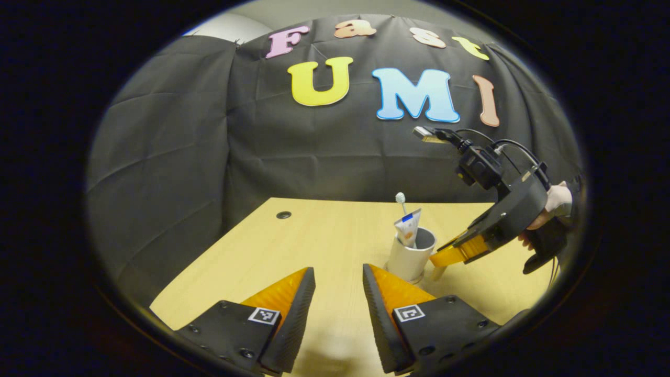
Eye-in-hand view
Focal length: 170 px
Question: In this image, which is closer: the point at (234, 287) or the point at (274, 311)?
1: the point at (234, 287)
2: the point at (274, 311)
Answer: 2

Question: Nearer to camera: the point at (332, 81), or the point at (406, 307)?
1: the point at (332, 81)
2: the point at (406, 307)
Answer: 2

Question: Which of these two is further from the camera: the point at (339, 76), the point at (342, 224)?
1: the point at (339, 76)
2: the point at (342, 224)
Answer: 1

